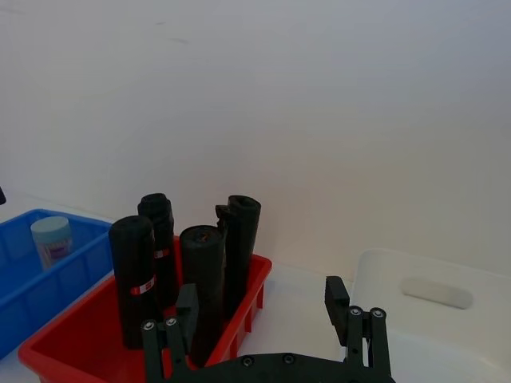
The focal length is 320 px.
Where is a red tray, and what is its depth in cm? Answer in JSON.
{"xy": [56, 344], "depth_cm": 31.8}
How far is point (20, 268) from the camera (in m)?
0.506
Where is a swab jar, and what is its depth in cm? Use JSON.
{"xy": [50, 240], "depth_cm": 46.3}
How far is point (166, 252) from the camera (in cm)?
40.7
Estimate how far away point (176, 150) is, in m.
0.550
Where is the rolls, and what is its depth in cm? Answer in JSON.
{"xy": [134, 264], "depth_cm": 32.4}
